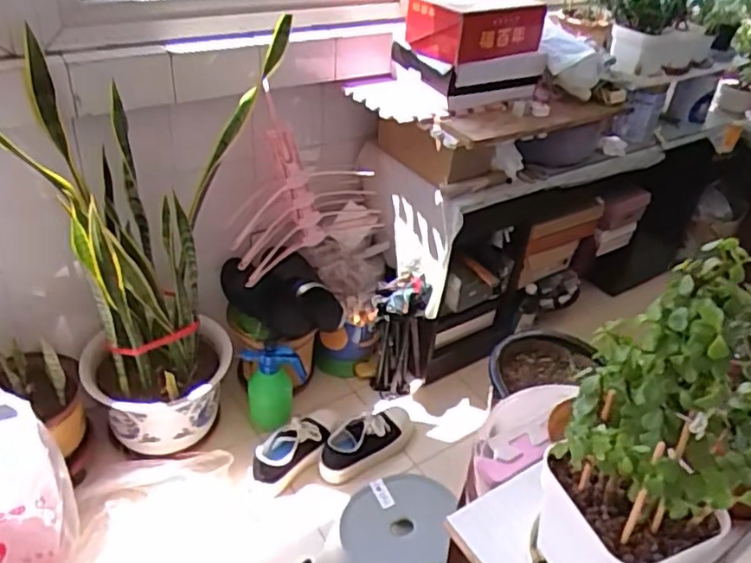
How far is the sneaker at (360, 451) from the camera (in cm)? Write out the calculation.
Edge pixels: (318, 467), (409, 417)
True size across the line of sight ≈ 25.2 cm
Apparent size = √((409 − 318)² + (467 − 417)²) = 104 px
Focal length ≈ 660 px
Distance = focal length × true size / apparent size = 660 × 25.2 / 104 = 159.9 cm
